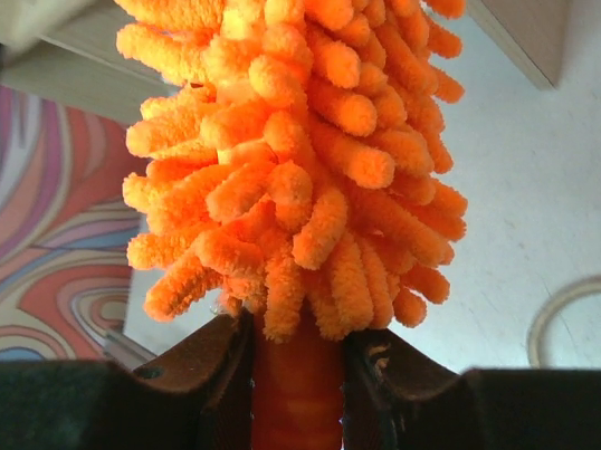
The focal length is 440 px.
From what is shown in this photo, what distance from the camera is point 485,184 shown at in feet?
1.097

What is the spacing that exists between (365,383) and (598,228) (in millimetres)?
271

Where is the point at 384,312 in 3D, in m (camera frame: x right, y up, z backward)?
(0.020, -0.021, -0.104)

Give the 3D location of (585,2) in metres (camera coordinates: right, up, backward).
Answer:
(0.195, 0.152, -0.305)

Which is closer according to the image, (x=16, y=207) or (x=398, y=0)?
(x=398, y=0)

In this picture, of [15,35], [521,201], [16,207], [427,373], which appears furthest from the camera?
[16,207]

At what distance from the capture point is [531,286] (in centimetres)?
30.0

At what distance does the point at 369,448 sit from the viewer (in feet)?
0.228

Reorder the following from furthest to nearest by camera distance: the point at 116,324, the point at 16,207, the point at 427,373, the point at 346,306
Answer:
the point at 116,324, the point at 16,207, the point at 346,306, the point at 427,373

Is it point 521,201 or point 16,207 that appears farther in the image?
point 16,207

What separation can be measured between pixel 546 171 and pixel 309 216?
270 mm

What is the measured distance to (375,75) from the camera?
0.103m

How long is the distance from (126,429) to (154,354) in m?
0.660

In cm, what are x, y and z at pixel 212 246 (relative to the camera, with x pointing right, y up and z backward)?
(-1.8, -0.4, -9.2)

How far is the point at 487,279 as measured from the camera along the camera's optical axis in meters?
0.322

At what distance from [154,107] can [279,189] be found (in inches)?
1.59

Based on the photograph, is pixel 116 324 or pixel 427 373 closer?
pixel 427 373

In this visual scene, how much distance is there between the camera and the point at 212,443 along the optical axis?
0.199 ft

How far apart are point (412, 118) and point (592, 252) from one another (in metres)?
0.229

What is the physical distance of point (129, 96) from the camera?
67.6 centimetres

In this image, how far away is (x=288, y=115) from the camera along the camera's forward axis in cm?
9.6

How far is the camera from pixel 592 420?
0.102ft

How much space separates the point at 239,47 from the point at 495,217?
280 millimetres
